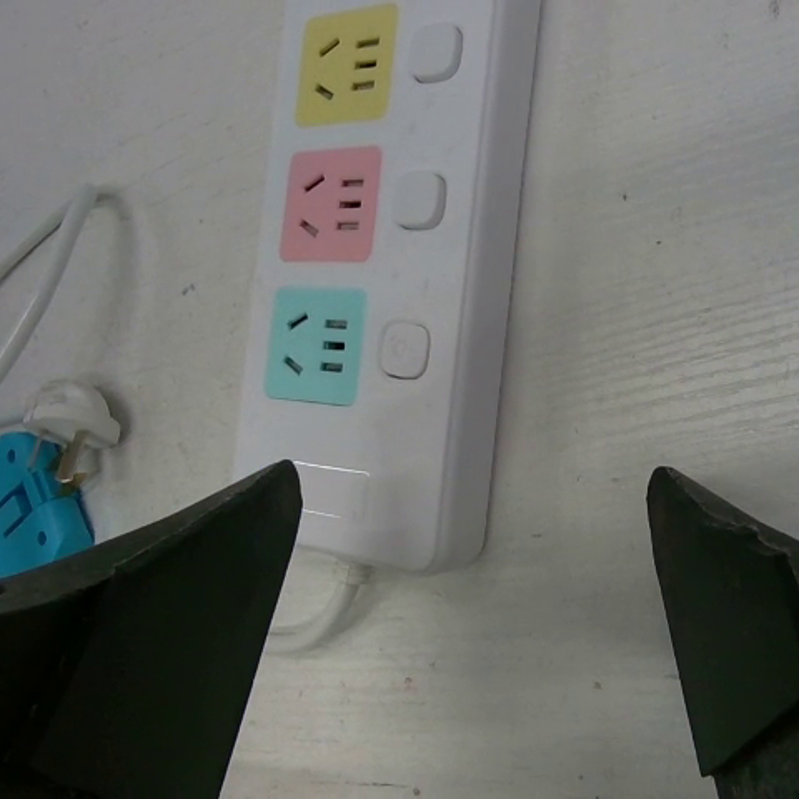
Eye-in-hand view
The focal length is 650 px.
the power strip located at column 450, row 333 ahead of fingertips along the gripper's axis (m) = 0.045
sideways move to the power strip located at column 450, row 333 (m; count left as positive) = 0.007
